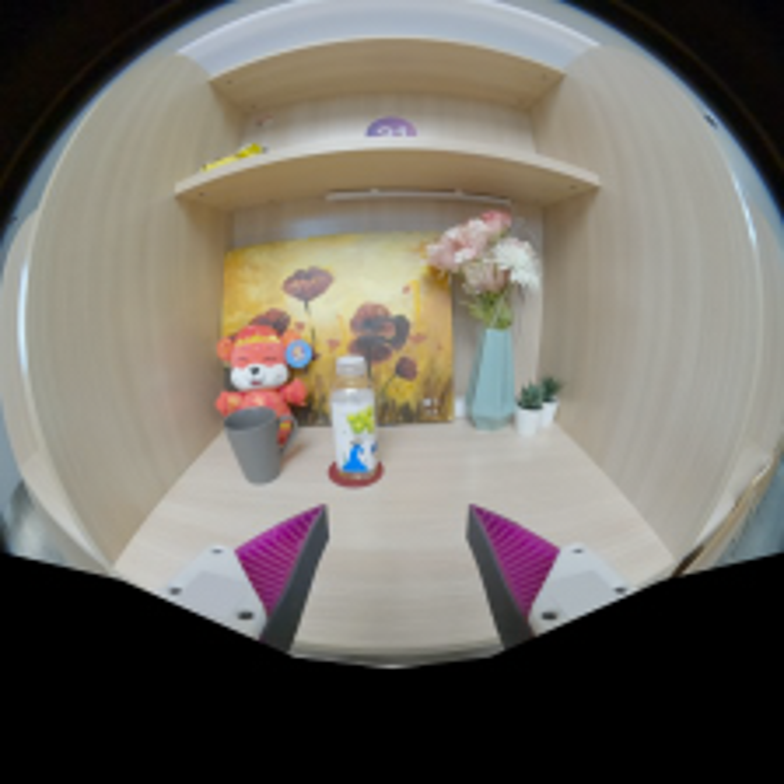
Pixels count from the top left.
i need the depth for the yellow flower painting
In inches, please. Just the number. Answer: 23.4
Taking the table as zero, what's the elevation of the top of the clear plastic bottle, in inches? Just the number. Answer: 7.1
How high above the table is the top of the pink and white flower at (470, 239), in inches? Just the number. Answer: 15.3
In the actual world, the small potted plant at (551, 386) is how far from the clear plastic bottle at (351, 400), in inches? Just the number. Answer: 17.0
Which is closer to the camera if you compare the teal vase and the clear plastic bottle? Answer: clear plastic bottle
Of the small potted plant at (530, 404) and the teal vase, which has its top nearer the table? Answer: small potted plant
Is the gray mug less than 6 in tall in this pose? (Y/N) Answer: Y.
